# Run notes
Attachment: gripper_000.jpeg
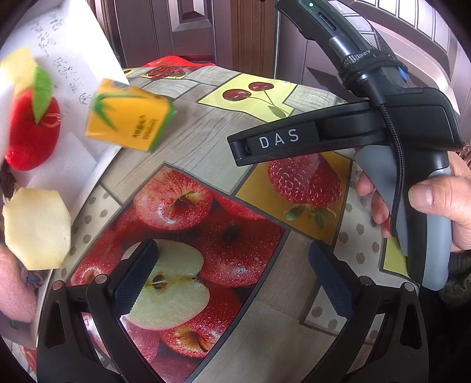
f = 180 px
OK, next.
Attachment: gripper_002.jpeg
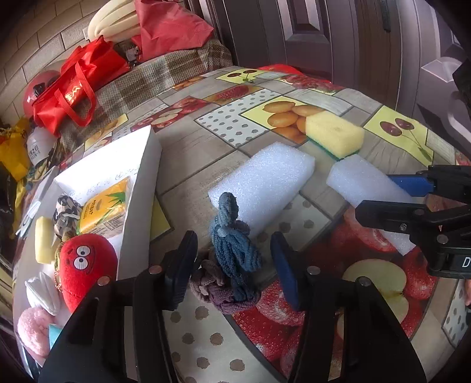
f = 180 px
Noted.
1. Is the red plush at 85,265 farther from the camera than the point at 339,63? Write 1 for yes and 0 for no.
0
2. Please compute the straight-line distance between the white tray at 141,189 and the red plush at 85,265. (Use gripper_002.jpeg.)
Straight line: 9.0 centimeters.
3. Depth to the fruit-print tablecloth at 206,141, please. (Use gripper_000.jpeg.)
Somewhere near 17.0 centimeters.
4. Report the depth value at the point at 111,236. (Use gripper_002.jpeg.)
Looks like 14.9 centimeters.
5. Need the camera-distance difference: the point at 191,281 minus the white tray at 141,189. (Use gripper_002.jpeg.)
-5.2 centimeters.
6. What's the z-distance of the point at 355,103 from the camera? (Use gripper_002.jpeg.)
It's about 23.0 centimeters away.
